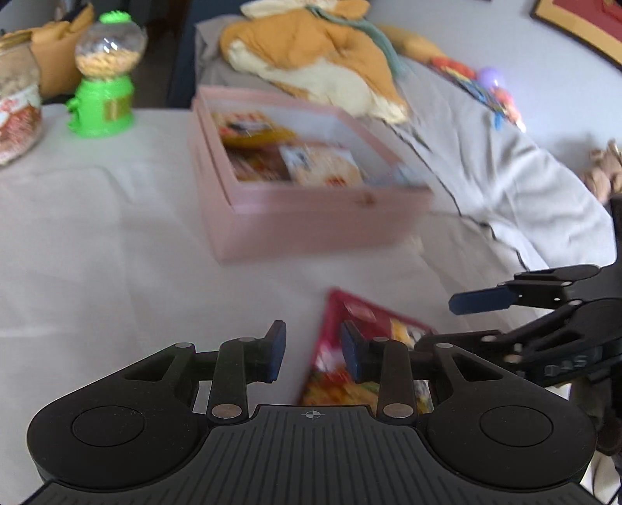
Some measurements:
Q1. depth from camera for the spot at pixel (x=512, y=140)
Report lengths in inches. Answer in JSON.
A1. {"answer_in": 27}

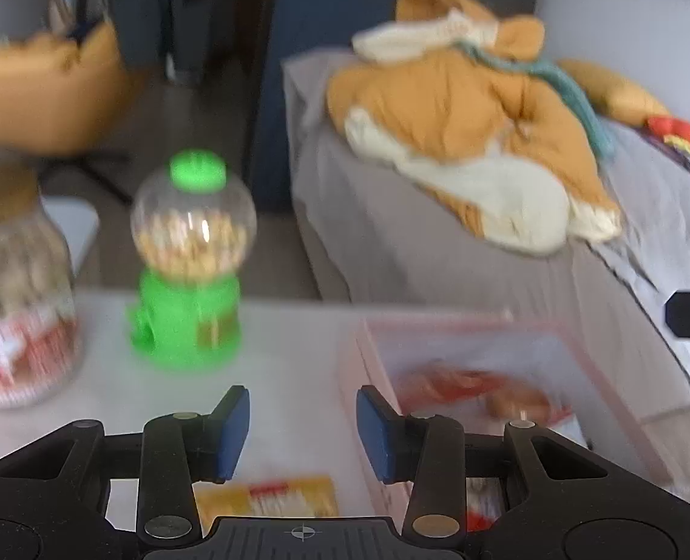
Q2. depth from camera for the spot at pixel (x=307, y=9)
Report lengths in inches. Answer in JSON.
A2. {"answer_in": 50}

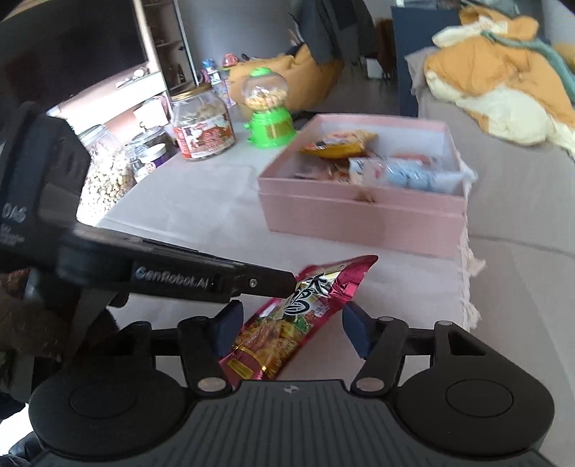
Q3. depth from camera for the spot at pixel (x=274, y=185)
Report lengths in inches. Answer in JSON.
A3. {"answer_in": 10}

